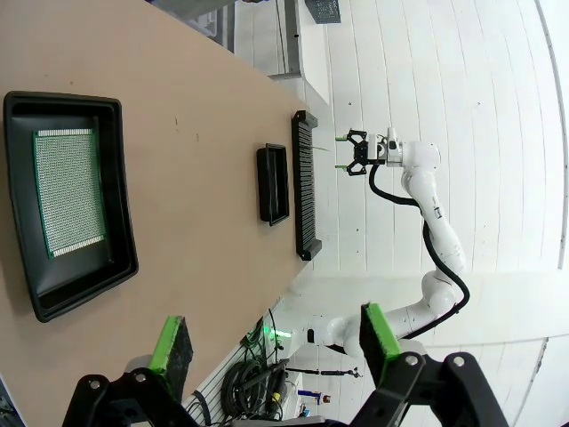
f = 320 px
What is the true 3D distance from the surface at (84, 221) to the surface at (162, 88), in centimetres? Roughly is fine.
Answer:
22
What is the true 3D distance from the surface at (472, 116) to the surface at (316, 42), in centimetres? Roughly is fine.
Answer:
119
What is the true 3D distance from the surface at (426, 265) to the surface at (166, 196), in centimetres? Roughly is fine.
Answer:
201
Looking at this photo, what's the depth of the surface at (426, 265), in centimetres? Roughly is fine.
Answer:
204
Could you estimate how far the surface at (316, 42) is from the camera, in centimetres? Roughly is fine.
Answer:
140
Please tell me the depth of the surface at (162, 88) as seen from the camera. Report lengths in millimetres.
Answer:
399
